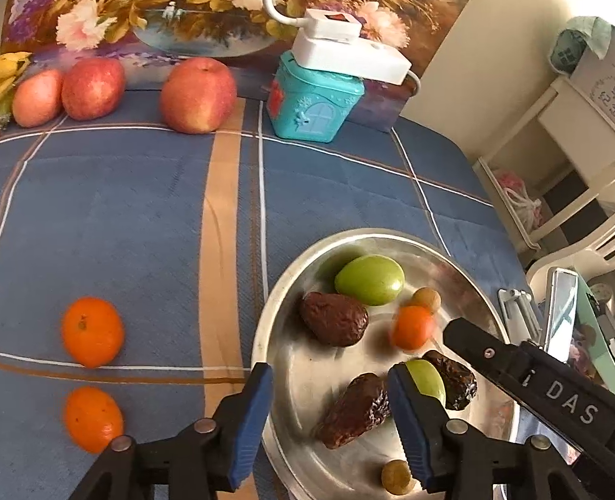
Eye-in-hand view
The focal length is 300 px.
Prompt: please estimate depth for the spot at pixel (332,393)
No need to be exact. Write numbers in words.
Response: Seventeen centimetres

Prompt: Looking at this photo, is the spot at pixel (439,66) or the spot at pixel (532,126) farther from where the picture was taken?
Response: The spot at pixel (532,126)

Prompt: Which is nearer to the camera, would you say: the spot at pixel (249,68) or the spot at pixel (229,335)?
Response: The spot at pixel (229,335)

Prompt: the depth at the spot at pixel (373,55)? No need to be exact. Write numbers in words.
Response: Twenty-three centimetres

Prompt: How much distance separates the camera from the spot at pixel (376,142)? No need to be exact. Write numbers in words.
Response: Thirty-six centimetres

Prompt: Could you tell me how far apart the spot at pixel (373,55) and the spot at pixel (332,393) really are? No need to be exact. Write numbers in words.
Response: Twenty-nine centimetres

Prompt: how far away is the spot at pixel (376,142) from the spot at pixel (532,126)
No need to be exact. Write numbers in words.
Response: Forty centimetres

